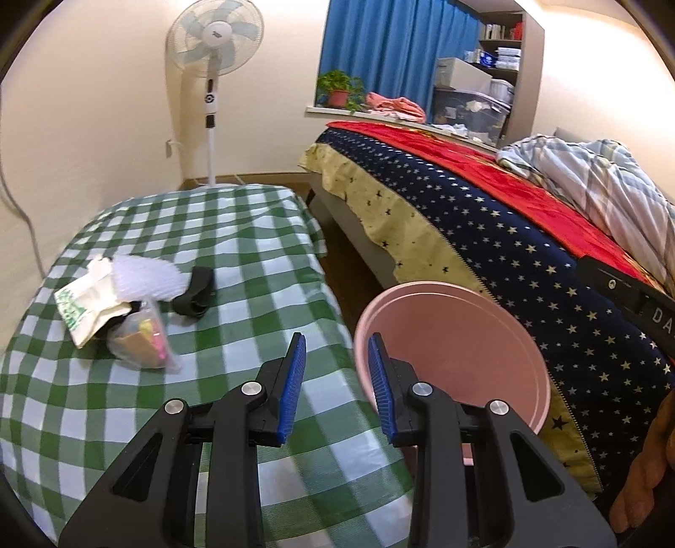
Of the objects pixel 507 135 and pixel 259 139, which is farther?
pixel 507 135

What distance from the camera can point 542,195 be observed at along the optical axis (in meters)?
0.41

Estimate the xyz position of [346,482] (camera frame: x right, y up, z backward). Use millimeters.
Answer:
(6, -136, -130)

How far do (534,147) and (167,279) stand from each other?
112.0 centimetres

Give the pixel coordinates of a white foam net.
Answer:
[146, 280]

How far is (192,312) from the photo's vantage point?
0.743 ft

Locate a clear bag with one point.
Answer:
(141, 344)

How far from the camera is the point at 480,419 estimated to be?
6.4 centimetres

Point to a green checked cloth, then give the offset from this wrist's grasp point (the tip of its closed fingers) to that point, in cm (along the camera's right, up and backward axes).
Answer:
[236, 253], offset (-13.0, 6.3, -18.8)

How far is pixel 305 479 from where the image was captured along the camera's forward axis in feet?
0.43

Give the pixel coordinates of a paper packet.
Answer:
(87, 304)

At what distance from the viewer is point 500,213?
31.4cm

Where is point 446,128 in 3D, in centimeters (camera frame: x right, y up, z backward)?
(89.2, 120.0, -174.1)

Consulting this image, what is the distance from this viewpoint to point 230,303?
0.839 feet

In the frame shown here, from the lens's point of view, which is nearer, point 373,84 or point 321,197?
point 321,197

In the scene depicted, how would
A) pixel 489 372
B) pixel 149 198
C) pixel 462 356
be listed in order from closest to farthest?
pixel 489 372, pixel 462 356, pixel 149 198

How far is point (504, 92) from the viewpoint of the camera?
162.3cm

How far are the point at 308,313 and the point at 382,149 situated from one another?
1.655ft

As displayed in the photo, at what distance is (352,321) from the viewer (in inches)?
29.46

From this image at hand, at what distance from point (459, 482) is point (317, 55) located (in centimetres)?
168.2

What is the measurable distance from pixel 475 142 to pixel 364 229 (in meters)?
1.79
